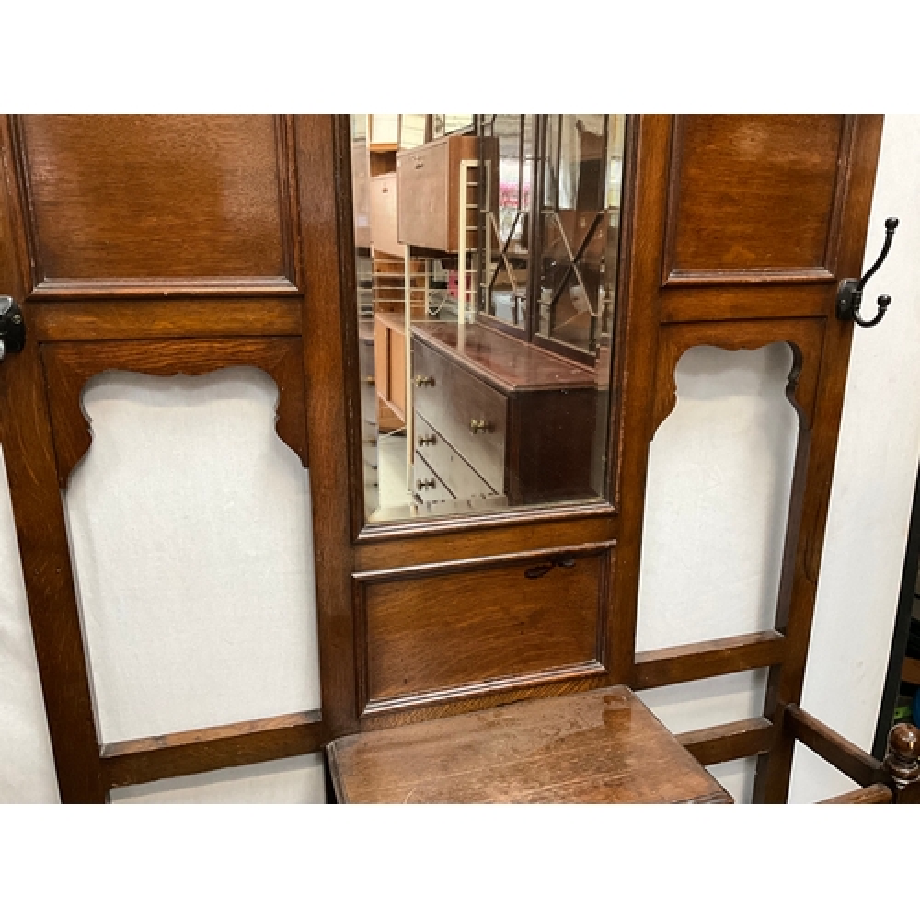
From the lens, the wooden seat lid is about 1.56 m away.
From the viewpoint of this photo, pixel (781,492) is 1.79 m away.
The 3D distance between the wooden seat lid seen at (527,757) and the carved arched panel trim seen at (736,341) comes to 0.61 m.
